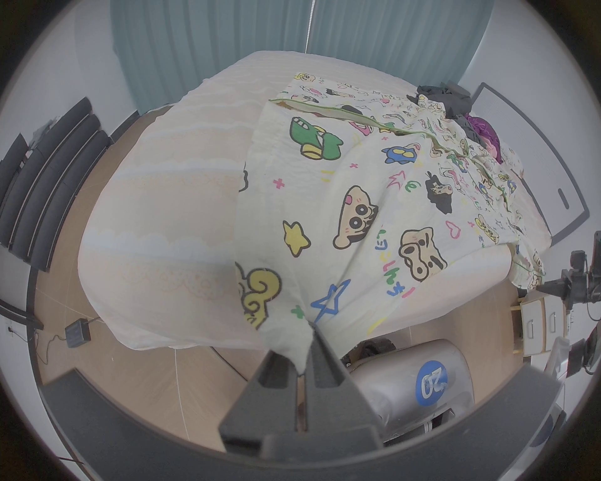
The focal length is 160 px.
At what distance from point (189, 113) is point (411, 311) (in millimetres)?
353

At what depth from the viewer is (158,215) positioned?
94mm

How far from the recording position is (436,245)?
102mm

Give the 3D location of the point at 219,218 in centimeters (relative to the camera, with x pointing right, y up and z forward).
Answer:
(-5.2, 1.4, 9.8)

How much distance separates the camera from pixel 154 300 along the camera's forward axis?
84 millimetres

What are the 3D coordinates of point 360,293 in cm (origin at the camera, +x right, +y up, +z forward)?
(3.7, -3.3, 9.3)

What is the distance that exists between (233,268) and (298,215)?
0.163 feet

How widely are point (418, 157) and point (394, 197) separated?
0.088 m

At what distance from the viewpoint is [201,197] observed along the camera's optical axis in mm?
104

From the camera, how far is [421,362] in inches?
8.89

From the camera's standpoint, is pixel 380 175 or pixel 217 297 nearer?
pixel 217 297

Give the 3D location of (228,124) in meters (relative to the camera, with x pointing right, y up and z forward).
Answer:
(-0.083, 0.135, 0.156)

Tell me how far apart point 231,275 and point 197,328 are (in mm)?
51

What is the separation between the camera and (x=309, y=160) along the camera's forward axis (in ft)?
0.375

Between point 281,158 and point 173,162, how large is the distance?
105 millimetres

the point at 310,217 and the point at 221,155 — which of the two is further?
the point at 221,155

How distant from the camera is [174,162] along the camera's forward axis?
4.70 inches

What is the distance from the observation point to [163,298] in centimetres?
8.4

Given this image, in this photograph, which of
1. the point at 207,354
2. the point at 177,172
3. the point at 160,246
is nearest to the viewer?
the point at 160,246

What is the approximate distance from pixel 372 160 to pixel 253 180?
10.5 cm

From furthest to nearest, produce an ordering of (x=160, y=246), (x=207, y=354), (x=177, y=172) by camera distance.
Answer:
(x=207, y=354)
(x=177, y=172)
(x=160, y=246)

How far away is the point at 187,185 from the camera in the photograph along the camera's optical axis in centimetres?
10.8

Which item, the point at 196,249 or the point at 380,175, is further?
the point at 380,175
